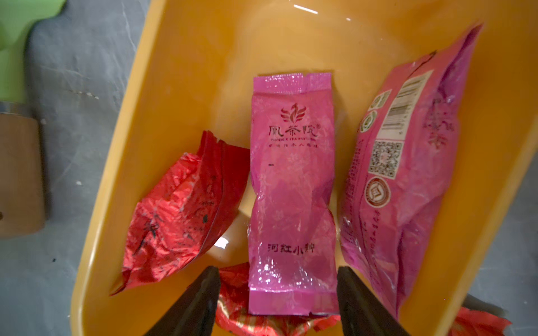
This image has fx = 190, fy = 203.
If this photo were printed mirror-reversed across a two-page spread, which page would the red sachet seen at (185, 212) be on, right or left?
right

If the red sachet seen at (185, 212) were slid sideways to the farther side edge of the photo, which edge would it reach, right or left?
right

